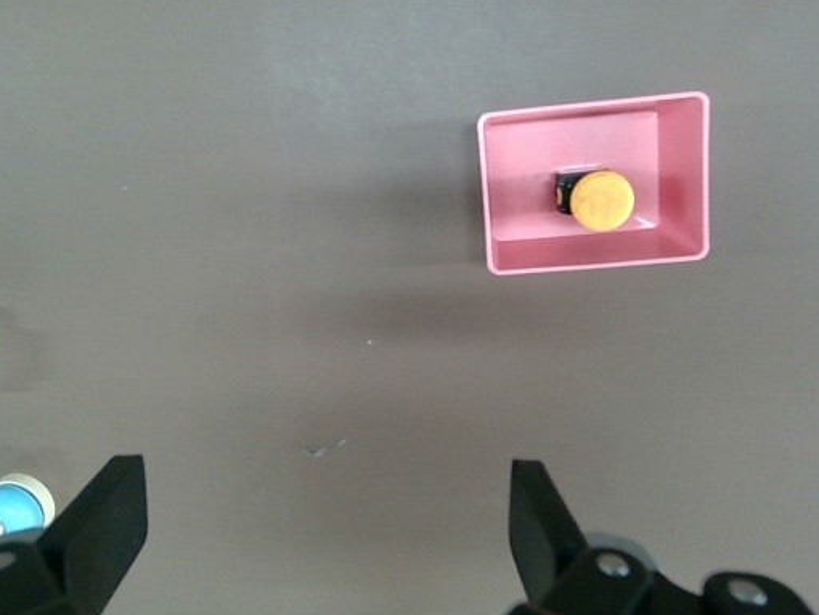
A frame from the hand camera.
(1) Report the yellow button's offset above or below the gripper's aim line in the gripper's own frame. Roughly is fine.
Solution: Up 7 centimetres.
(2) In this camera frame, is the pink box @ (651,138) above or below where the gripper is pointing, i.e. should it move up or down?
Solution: Up.
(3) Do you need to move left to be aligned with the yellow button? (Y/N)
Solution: N.
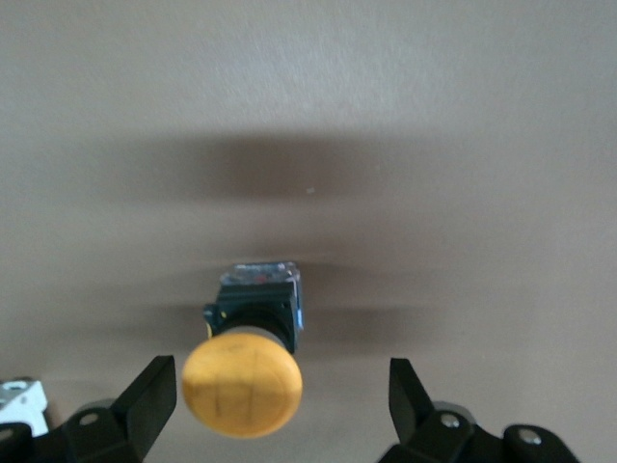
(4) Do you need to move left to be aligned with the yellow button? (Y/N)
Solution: Y.
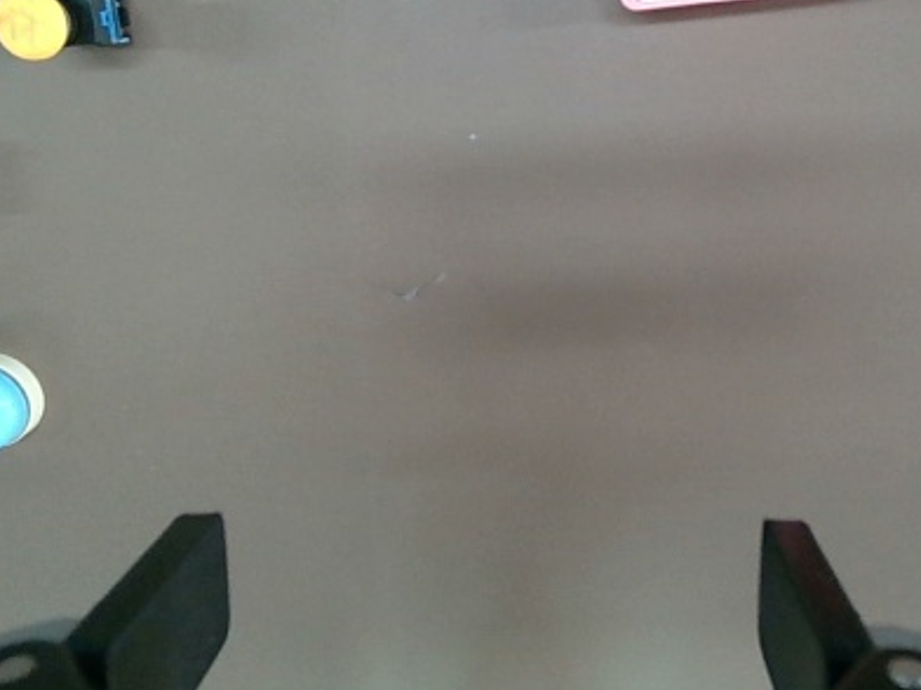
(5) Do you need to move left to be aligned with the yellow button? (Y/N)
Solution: Y.
